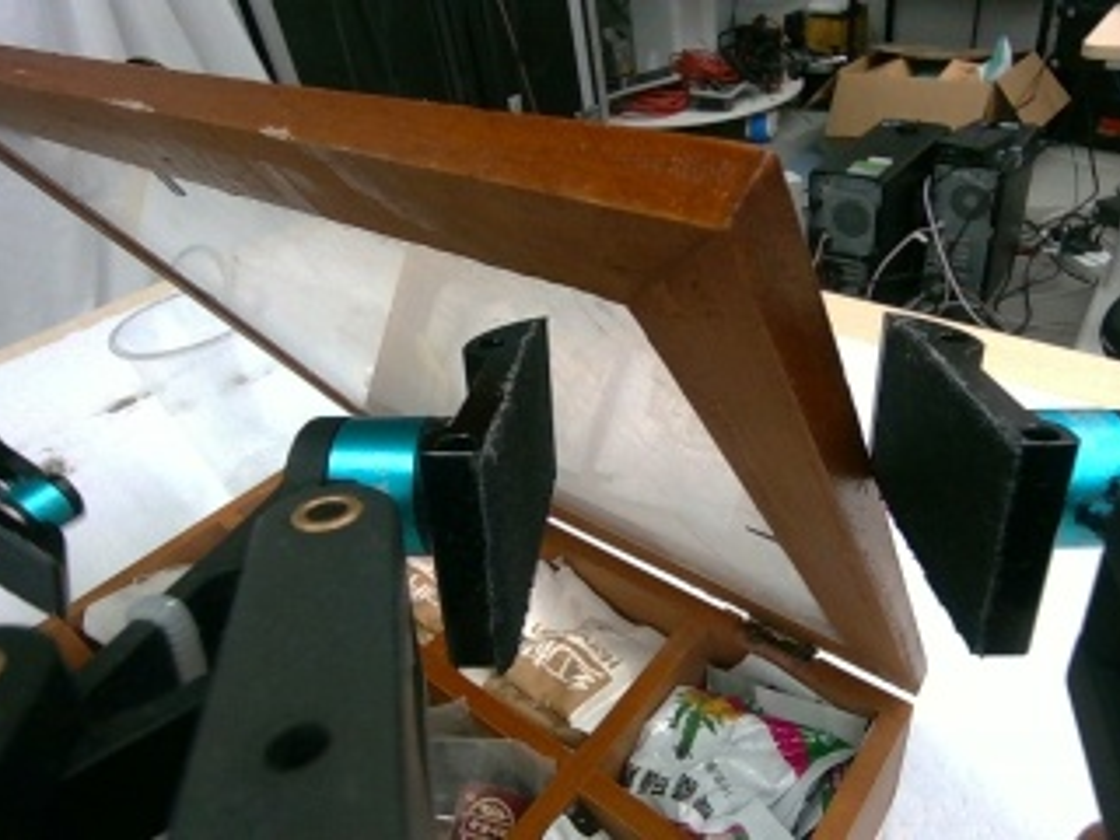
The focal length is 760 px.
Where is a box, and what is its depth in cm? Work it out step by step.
Pixel: (915, 82)
Opposite edges: (836, 92), (1056, 80)
Apparent size = sqrt((1056 - 836)**2 + (92 - 80)**2) = 220 px
Real size ~ 67.5 cm
Depth = focal length * real size / apparent size = 760 * 67.5 / 220 = 233.2 cm
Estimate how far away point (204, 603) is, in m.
0.07
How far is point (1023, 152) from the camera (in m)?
1.64
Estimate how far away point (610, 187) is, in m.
0.08
